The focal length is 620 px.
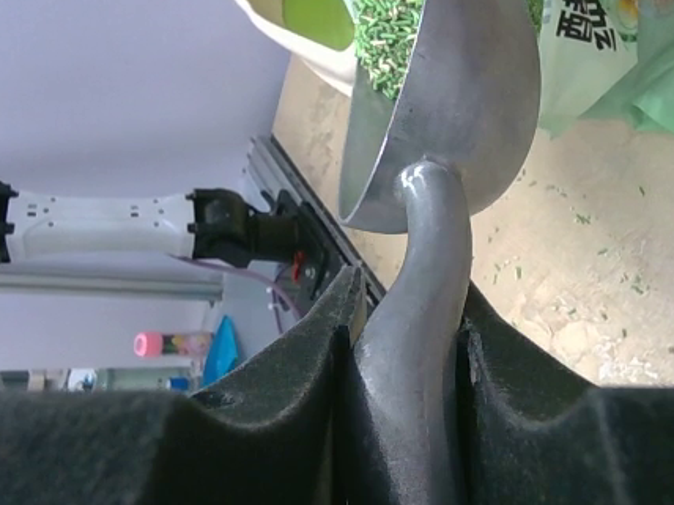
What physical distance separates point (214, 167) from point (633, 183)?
0.820 m

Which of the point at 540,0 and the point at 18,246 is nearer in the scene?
the point at 540,0

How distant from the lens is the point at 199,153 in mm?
1063

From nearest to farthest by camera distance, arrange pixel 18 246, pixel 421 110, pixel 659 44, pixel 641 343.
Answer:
pixel 421 110 → pixel 659 44 → pixel 641 343 → pixel 18 246

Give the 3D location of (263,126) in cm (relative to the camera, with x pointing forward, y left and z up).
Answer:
(107.4, 12.4, 21.8)

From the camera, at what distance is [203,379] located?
1.141 m

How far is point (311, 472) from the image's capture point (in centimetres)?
7.8

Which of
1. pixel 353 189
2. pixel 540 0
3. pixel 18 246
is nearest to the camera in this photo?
pixel 353 189

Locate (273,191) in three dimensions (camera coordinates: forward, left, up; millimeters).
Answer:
(972, 97, 96)

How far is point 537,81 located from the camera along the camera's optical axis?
5.72 inches

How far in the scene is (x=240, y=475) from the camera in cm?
5.0

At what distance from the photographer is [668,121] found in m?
0.327

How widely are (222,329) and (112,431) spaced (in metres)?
1.095

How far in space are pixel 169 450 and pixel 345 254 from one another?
0.698 m

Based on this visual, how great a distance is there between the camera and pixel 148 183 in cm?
106.0

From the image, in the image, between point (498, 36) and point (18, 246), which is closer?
point (498, 36)

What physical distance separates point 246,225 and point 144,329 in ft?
1.699

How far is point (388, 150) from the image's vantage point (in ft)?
0.446

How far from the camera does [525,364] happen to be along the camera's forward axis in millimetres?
87

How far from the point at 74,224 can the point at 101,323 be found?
49.4cm

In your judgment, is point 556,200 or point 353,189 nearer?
point 353,189

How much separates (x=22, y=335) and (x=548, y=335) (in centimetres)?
102.9

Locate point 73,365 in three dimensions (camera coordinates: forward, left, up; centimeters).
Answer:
(130.9, 52.1, -22.3)
